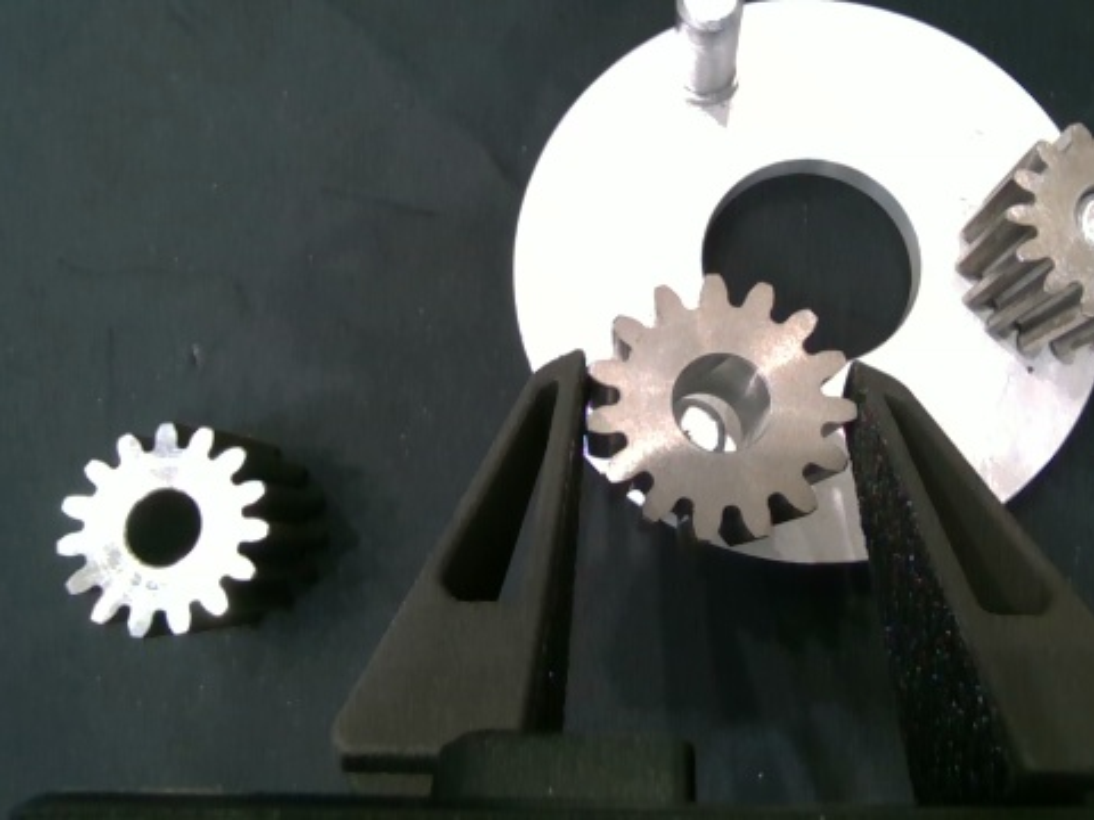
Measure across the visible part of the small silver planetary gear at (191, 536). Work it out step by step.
Actual span ≈ 4.1 cm
Endpoints: (162, 424), (214, 620)
Span in pixels = √((214 − 162)² + (620 − 424)²) = 203 px
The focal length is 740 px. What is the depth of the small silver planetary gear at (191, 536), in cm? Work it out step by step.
Depth = focal length × actual span / span in pixels = 740 × 4.1 / 203 = 14.9 cm
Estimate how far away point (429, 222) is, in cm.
18.3
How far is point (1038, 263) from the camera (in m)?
0.146
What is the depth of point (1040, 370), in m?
0.168
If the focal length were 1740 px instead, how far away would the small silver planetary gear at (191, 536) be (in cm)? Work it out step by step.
Depth = focal length × actual span / span in pixels = 1740 × 4.1 / 203 = 35.1 cm
